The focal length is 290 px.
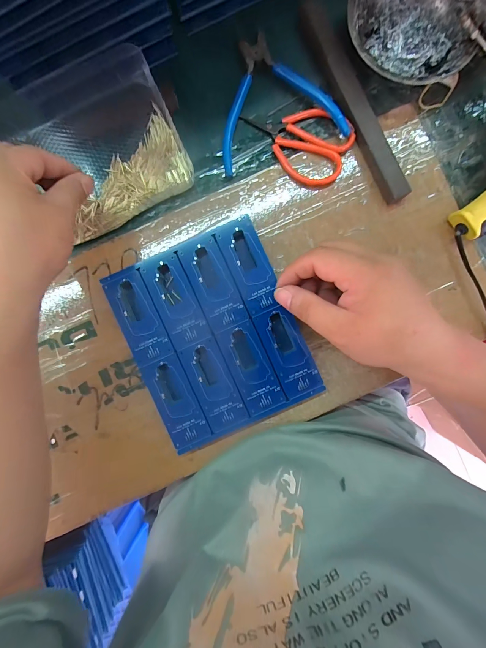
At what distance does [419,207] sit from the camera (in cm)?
30.9

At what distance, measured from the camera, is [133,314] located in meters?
0.293

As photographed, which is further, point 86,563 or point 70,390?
point 86,563

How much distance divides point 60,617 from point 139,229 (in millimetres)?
328

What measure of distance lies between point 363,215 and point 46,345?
362 mm

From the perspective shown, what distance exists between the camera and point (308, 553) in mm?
228

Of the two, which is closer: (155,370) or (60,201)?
(60,201)

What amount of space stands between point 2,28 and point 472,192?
0.433 m

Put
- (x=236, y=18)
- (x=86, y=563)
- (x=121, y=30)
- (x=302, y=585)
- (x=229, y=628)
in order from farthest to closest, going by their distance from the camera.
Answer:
(x=86, y=563)
(x=236, y=18)
(x=121, y=30)
(x=302, y=585)
(x=229, y=628)

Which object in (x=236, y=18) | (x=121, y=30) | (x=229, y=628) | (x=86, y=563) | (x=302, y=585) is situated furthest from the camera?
(x=86, y=563)

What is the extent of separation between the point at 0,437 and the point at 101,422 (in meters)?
0.102

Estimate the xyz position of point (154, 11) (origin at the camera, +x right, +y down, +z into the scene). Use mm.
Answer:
(-81, -287, 269)

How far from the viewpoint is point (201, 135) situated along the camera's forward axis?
30.9cm

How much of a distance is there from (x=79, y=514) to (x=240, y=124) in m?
0.449

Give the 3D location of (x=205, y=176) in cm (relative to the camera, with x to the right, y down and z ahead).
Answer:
(-4.0, -15.7, 31.1)

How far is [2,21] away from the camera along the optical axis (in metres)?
0.213

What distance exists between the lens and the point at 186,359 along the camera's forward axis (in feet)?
0.961

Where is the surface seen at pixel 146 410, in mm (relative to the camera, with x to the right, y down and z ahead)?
(-103, 92, 314)

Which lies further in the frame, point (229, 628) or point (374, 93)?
point (374, 93)

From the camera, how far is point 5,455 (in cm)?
21.9

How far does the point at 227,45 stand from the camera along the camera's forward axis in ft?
0.998

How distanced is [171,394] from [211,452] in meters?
0.079

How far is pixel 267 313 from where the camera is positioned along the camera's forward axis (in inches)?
11.53
